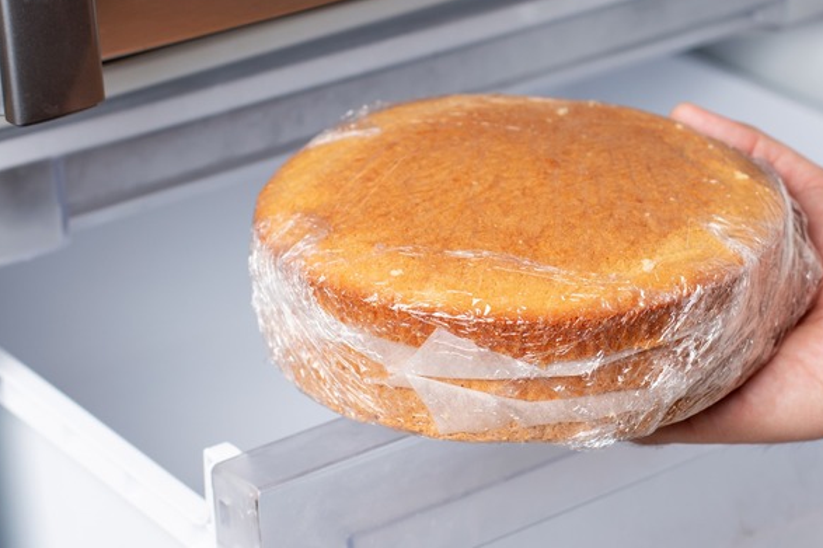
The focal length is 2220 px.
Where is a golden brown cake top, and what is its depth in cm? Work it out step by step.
Pixel: (516, 209)
Endpoints: (255, 213), (785, 209)
Span in pixels = sqrt((785 - 255)**2 + (213 - 209)**2) = 530 px
Actual span ~ 19.0 cm
Depth = focal length * actual span / span in pixels = 2220 * 19.0 / 530 = 79.6 cm
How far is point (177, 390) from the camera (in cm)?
99.9
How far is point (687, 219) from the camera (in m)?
0.79
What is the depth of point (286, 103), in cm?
97.5
